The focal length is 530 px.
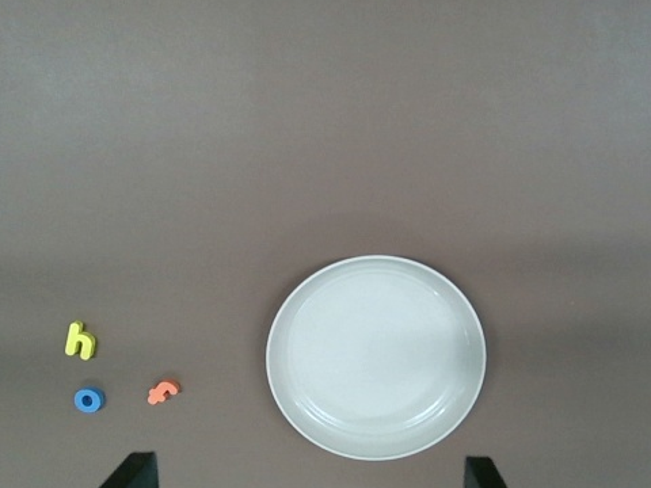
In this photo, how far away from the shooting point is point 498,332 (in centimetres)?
48.1

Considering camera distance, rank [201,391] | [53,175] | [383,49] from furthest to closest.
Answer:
[201,391], [53,175], [383,49]

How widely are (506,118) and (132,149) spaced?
0.323m

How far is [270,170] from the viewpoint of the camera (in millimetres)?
465

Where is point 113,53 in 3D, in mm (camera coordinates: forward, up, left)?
(454, 158, 176)

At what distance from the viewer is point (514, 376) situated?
0.487 meters

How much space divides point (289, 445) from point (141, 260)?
228 millimetres

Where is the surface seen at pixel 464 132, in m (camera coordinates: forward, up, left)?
(0.451, 0.096, -0.119)

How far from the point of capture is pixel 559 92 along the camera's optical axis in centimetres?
44.2

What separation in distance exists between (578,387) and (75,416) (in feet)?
1.619

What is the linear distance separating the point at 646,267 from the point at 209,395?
427 mm

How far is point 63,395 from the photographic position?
51.3 cm

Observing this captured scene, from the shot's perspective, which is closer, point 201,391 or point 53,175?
point 53,175

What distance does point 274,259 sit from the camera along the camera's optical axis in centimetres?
47.9

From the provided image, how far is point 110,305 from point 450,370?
324 mm

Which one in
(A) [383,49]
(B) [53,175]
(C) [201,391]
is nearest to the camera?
(A) [383,49]

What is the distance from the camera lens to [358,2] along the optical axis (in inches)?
17.23

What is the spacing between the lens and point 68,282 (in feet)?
1.614

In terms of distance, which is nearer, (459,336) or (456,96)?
(456,96)

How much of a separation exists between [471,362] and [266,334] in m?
0.192

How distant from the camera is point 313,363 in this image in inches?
19.31

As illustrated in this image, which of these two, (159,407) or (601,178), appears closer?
(601,178)

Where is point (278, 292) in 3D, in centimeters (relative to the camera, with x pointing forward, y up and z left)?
(48.5, -4.5, 4.3)
